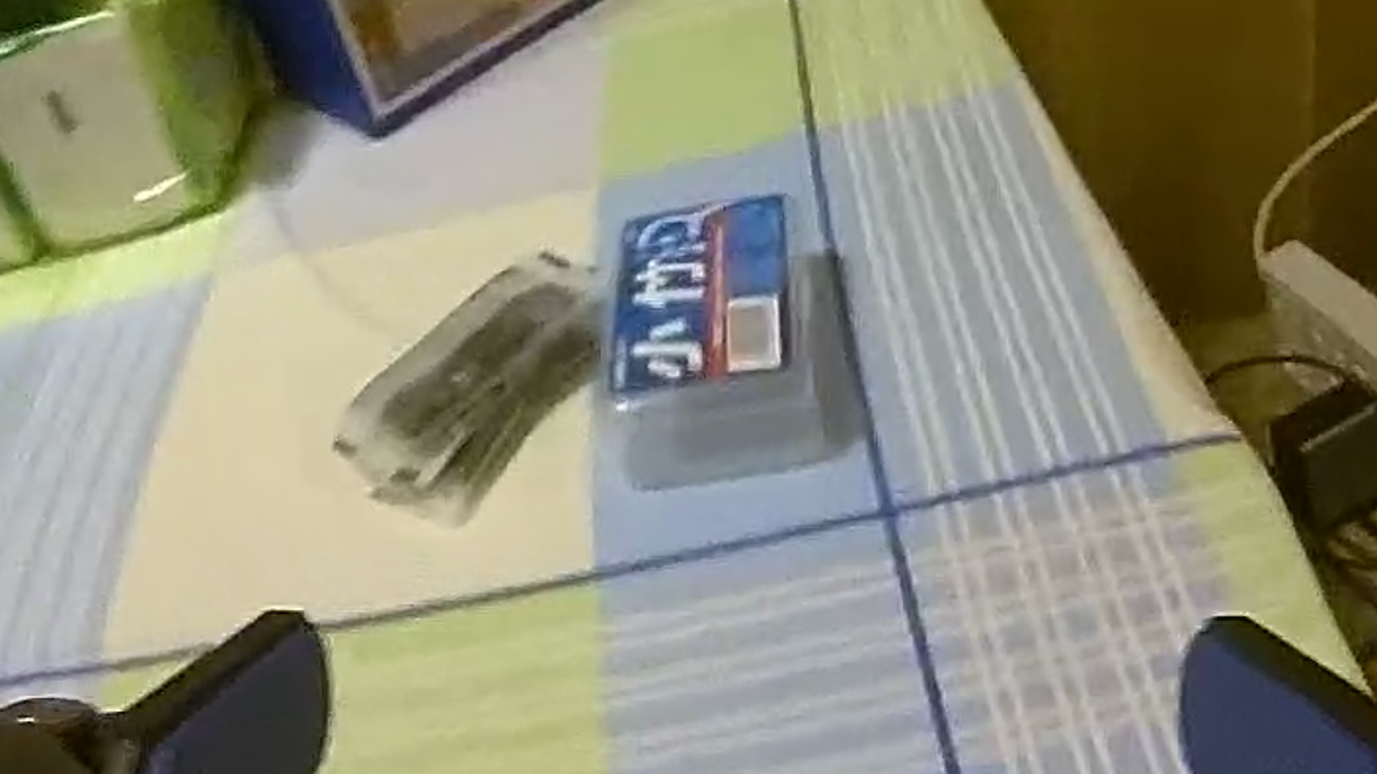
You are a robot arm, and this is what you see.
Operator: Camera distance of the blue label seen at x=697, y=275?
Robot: 40.1 cm
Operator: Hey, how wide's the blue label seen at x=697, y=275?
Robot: 4.8 cm
